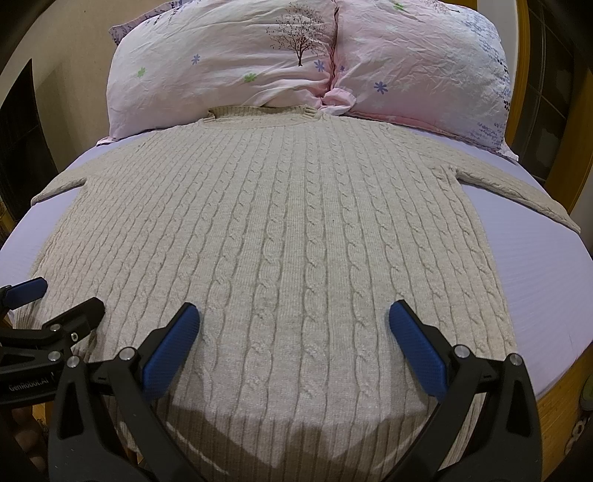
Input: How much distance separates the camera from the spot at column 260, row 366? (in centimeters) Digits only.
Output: 8.5
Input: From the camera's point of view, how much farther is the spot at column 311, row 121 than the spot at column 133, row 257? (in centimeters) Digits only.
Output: 18.0
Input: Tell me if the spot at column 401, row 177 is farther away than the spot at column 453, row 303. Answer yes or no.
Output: yes
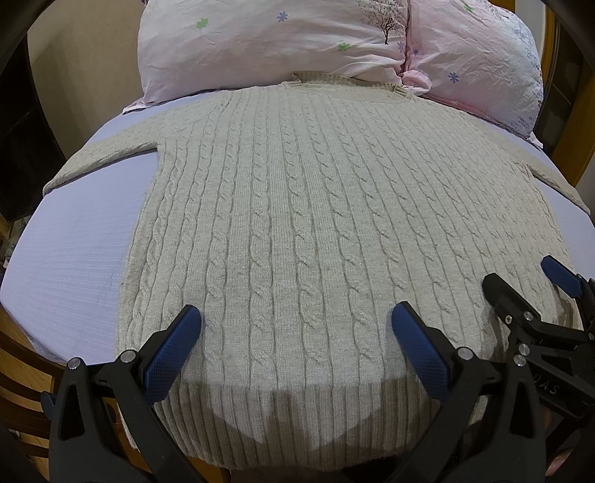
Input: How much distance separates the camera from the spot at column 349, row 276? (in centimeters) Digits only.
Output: 13.1
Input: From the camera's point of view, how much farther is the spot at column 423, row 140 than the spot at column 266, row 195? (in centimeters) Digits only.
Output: 4.5
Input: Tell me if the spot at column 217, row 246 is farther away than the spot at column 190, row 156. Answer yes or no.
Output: no
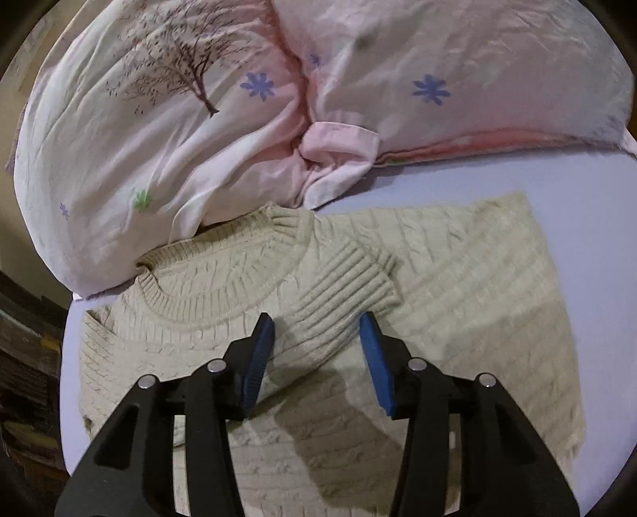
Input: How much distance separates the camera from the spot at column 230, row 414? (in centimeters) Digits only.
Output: 6.3
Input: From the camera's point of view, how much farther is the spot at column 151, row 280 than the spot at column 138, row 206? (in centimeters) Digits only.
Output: 5.7
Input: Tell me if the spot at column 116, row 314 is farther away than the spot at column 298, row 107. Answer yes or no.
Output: yes
